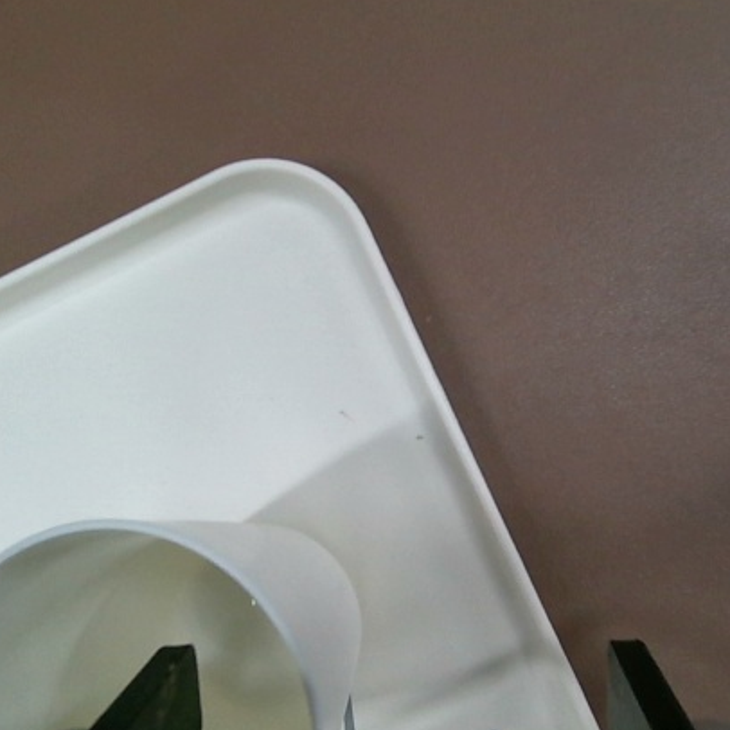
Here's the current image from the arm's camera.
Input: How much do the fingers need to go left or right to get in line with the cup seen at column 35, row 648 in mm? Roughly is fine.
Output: left by 83 mm
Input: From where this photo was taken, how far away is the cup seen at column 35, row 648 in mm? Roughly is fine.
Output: 156 mm
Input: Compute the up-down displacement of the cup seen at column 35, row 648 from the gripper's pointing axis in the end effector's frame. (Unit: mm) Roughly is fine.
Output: up by 5 mm
